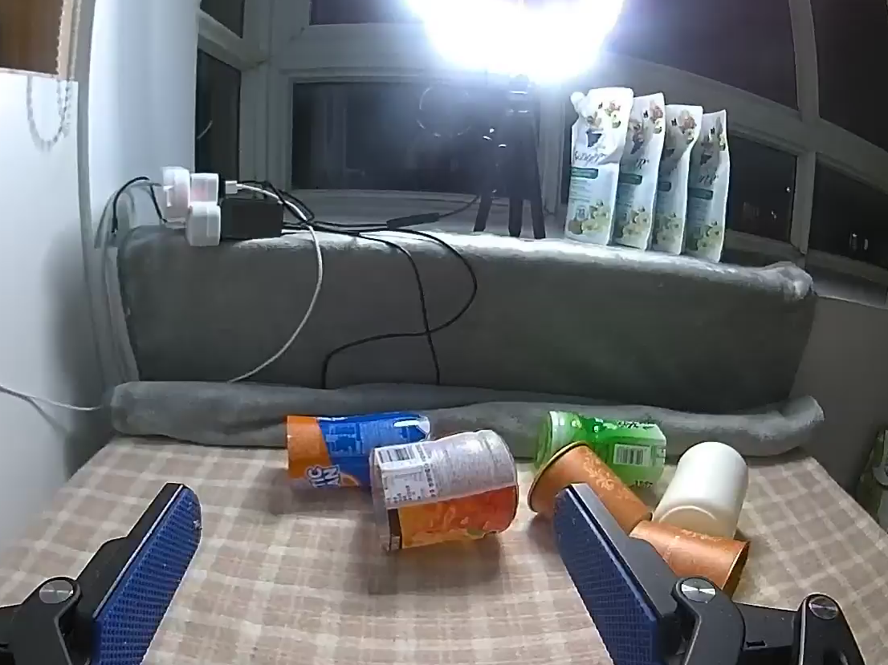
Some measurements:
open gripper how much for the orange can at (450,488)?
10.0 centimetres.
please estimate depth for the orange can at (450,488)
32.3 centimetres.
